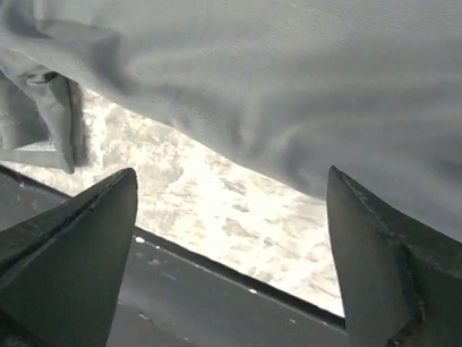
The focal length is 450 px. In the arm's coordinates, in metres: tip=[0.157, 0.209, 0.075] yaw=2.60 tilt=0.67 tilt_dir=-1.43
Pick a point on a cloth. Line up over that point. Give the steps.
Cloth: at (384, 19)
Where the gripper would land: (300, 119)
Gap right in the image ~ 0.033 m
Gap up in the image ~ 0.047 m
Image right, in the arm's axes = (cos(yaw), sin(yaw)) = (cos(2.60), sin(2.60)) = (-0.857, 0.516)
Image up, in the arm's axes = (-sin(yaw), cos(yaw)) = (-0.516, -0.857)
Move = gap right * image right + gap up * image up = 0.033 * (-0.857, 0.516) + 0.047 * (-0.516, -0.857) = (-0.053, -0.023) m
New position = tip + move = (0.157, 0.209) + (-0.053, -0.023) = (0.104, 0.186) m
Distance to move = sqrt((-0.053)**2 + (-0.023)**2) = 0.058 m
Lined up already (within 0.02 m)? 0.058 >= 0.02, so no
